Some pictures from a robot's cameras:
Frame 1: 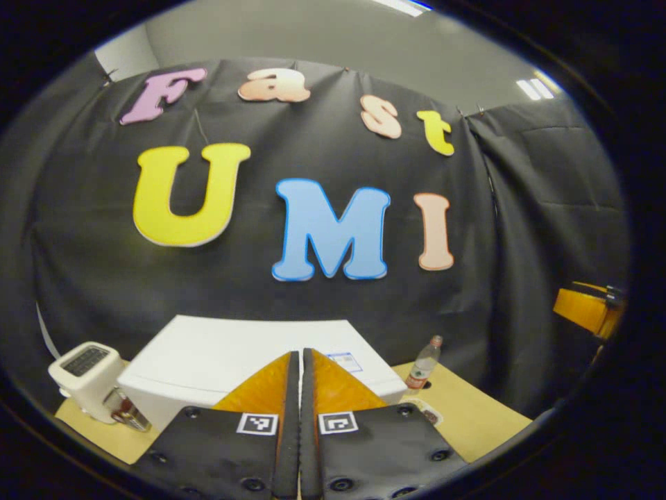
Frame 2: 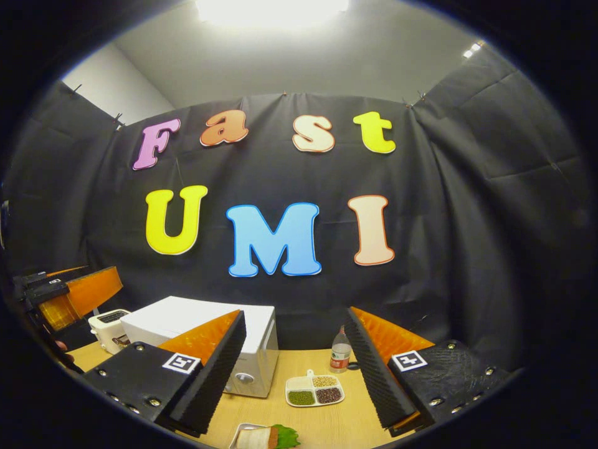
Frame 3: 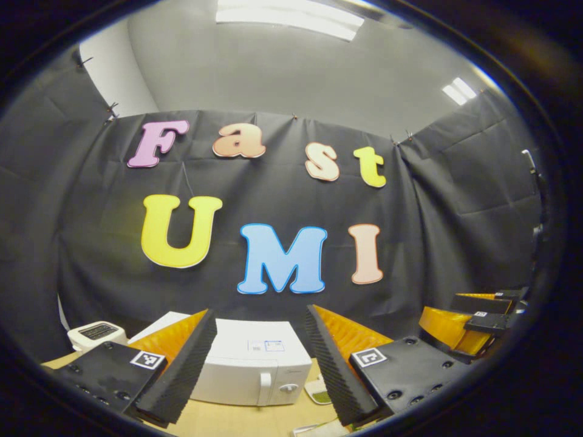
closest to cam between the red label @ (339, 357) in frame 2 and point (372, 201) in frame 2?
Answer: the red label @ (339, 357) in frame 2
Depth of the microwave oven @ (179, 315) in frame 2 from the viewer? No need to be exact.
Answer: 17 inches
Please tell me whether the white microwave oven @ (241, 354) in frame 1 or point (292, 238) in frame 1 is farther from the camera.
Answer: point (292, 238) in frame 1
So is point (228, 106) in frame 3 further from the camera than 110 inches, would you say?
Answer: nope
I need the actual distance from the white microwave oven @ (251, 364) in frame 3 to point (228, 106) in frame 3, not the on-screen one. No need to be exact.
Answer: 104 inches
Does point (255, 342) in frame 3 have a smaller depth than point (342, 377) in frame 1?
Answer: nope
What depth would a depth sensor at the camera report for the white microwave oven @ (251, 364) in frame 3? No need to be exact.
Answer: 12 inches
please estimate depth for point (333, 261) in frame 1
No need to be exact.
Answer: 25 inches
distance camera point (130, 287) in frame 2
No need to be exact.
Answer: 25 inches
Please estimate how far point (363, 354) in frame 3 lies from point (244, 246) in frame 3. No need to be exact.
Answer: 28 inches
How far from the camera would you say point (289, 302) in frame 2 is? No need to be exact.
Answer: 27 inches
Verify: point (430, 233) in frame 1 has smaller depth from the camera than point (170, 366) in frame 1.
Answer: nope
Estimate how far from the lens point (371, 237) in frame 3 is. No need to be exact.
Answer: 35 inches
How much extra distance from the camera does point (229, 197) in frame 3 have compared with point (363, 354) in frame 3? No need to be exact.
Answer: 28 inches
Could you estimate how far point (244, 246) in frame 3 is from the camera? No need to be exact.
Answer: 29 inches
